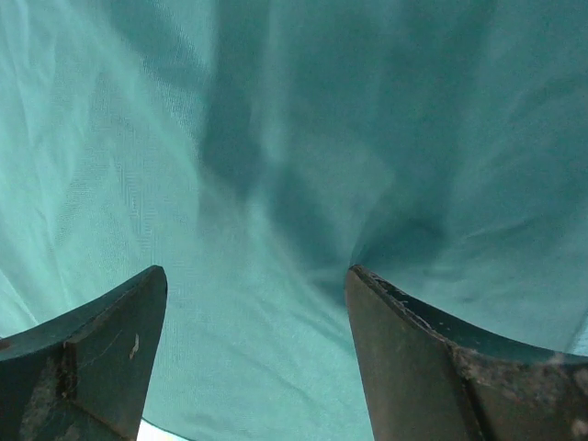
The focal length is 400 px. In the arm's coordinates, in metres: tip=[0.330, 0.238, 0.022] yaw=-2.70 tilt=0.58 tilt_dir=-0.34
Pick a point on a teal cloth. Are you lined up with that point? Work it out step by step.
Teal cloth: pixel (252, 144)
Spot straight below the gripper: (275, 249)
Offset right in the image ≈ -0.009 m
Offset up in the image ≈ 0.043 m
Image right, in the arm's axes = (cos(yaw), sin(yaw)) = (cos(-2.70), sin(-2.70)) = (-0.904, -0.427)
Image up, in the arm's axes = (-sin(yaw), cos(yaw)) = (0.427, -0.904)
Move = offset right × image right + offset up × image up = -0.009 × (-0.904, -0.427) + 0.043 × (0.427, -0.904) = (0.026, -0.035) m
Target = tip + move = (0.330, 0.238) + (0.026, -0.035) = (0.356, 0.203) m
Distance to move = √(0.026² + (-0.035)²) = 0.044 m
Lined up (within 0.02 m)? 0.044 ≥ 0.02, so no
